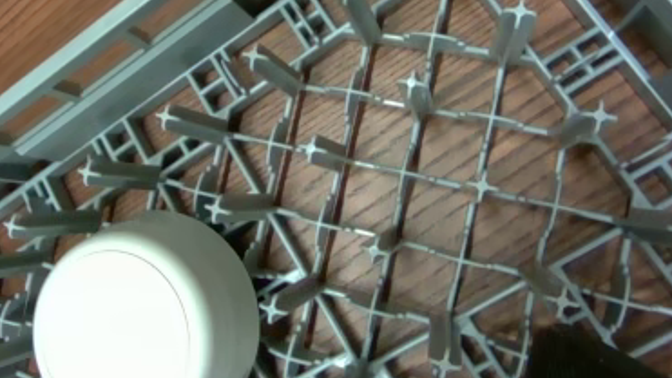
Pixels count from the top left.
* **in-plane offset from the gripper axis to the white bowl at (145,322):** left by 2.0 inches, down by 4.7 inches
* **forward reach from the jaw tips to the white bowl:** 5.5 inches
